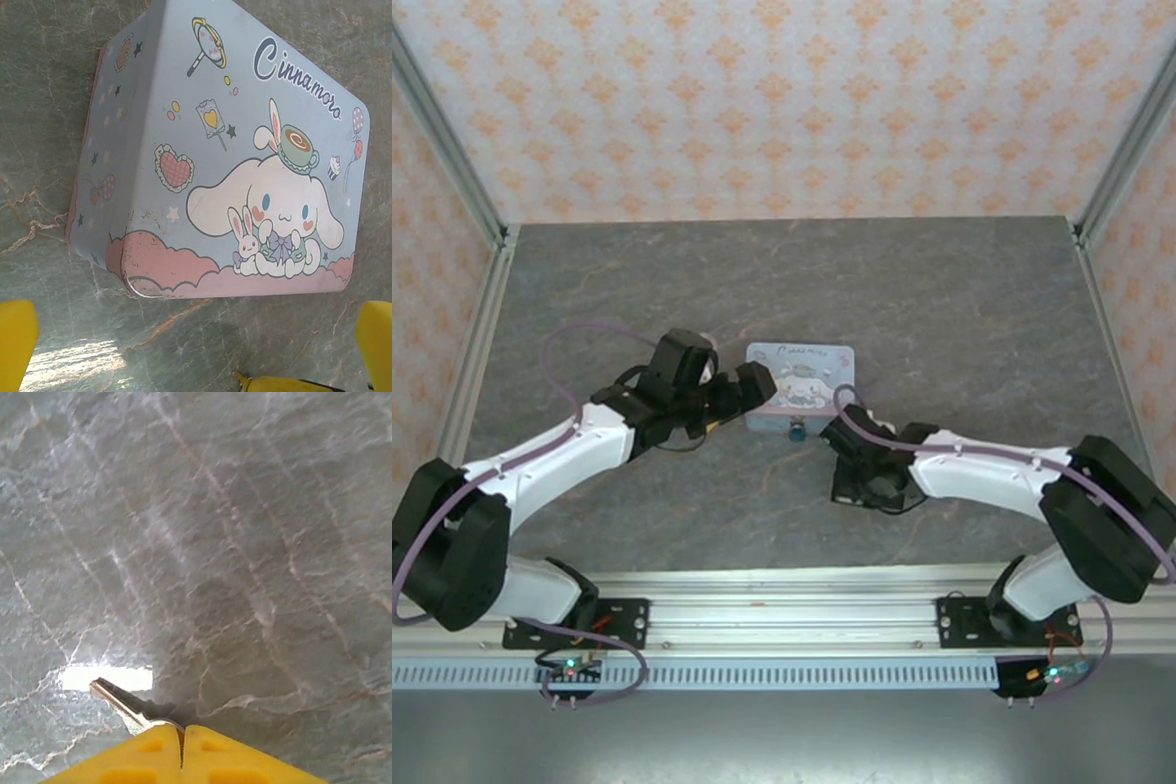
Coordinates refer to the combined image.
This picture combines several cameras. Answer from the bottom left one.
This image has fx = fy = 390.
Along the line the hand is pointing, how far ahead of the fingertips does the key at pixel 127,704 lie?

about 0.009 meters

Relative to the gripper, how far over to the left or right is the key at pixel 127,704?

0.015 meters left

